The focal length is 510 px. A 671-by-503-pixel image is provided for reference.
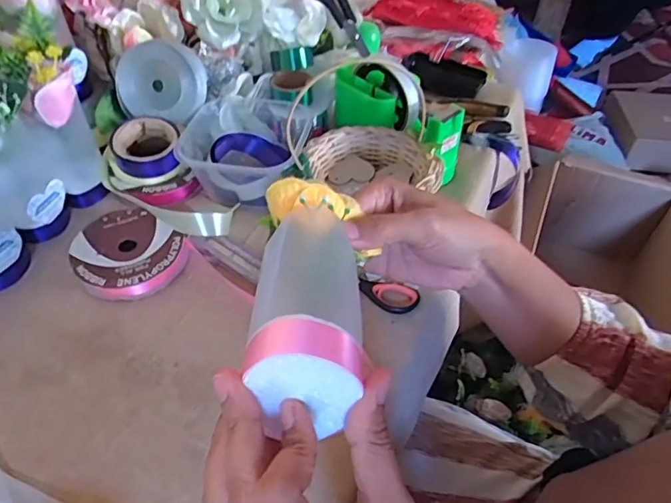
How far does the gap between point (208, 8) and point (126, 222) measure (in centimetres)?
24.6

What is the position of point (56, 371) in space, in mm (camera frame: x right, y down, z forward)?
(-210, 90, 386)

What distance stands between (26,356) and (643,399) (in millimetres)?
456

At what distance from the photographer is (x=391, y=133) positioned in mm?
509

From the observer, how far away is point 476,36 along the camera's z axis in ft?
3.446

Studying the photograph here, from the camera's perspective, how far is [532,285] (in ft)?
1.192

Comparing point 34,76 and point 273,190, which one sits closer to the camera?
point 273,190

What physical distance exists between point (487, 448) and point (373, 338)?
17.4 centimetres

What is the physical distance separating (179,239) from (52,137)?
15.6cm

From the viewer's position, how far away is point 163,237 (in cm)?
45.3

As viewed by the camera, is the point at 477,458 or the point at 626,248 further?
the point at 626,248

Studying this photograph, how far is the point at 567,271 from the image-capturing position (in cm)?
117.1

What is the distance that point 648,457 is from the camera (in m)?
0.301

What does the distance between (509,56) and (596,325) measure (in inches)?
31.05

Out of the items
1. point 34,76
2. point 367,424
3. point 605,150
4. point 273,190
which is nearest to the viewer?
point 367,424

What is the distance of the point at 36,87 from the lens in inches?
16.66

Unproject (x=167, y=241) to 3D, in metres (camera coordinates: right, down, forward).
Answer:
(-0.148, -0.009, 0.451)

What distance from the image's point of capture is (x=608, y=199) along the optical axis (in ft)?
3.327

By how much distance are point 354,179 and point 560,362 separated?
249 mm

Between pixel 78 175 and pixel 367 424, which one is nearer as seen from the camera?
pixel 367 424

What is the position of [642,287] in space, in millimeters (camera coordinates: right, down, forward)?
(668, 78, 1117)

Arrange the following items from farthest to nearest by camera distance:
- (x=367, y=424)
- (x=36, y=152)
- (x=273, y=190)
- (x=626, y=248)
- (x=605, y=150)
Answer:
(x=605, y=150) > (x=626, y=248) > (x=36, y=152) > (x=273, y=190) > (x=367, y=424)

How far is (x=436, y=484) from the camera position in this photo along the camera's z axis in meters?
0.453
